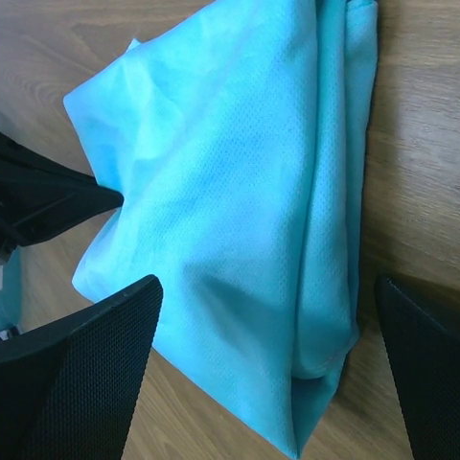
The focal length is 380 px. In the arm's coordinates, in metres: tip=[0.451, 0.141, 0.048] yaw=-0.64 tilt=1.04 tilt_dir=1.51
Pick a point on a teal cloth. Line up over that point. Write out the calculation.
Teal cloth: at (224, 126)
Spot straight below the gripper: (266, 281)
Error right in the picture ~ -0.012 m
Error up in the picture ~ 0.061 m
Picture right, in the arm's axes = (cos(yaw), sin(yaw)) = (cos(-0.64), sin(-0.64)) = (0.802, -0.597)
Picture up, in the arm's axes = (-sin(yaw), cos(yaw)) = (0.597, 0.802)
Move = error right * picture right + error up * picture up = -0.012 * (0.802, -0.597) + 0.061 * (0.597, 0.802) = (0.027, 0.056) m
Target = tip + move = (0.451, 0.141) + (0.027, 0.056) = (0.478, 0.197) m
Distance to move = sqrt(0.027**2 + 0.056**2) = 0.062 m
Lined up before moving (within 0.02 m)? 0.062 >= 0.02, so no
